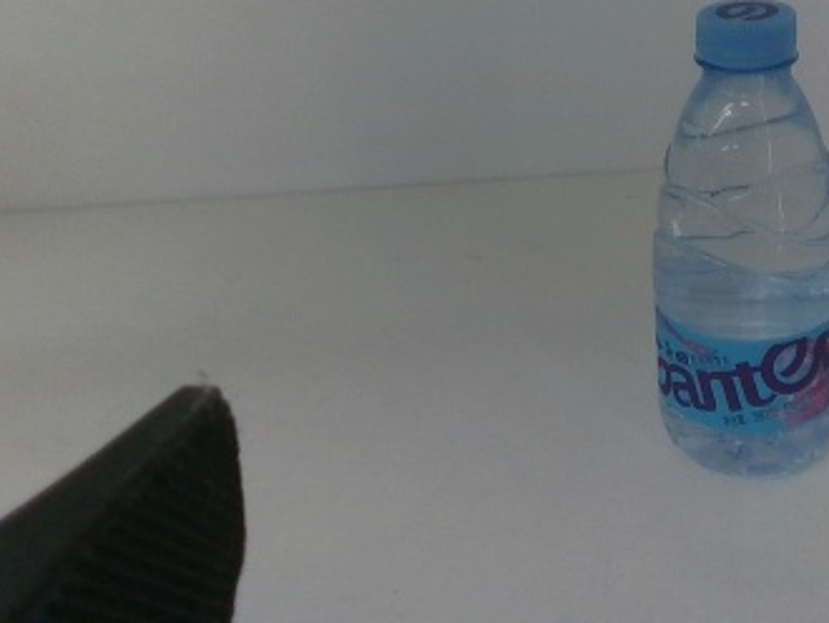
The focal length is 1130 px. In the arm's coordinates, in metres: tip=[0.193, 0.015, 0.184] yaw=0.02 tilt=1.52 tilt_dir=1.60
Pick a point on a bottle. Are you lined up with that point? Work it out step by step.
Bottle: at (752, 222)
Spot straight below the gripper: below the picture
Gap right in the picture: about 0.061 m
Gap up in the picture: about 0.236 m
Picture right, in the arm's axes = (cos(yaw), sin(yaw)) = (cos(0.02), sin(0.02)) = (1.000, 0.020)
Picture up, in the arm's axes = (-sin(yaw), cos(yaw)) = (-0.020, 1.000)
Move = gap right * picture right + gap up * picture up = 0.061 * (1.000, 0.020) + 0.236 * (-0.020, 1.000) = (0.056, 0.237) m
New position = tip + move = (0.193, 0.015) + (0.056, 0.237) = (0.249, 0.252) m
Distance to move = sqrt(0.056^2 + 0.237^2) = 0.244 m
Lined up (within 0.02 m)? 0.244 >= 0.02, so no
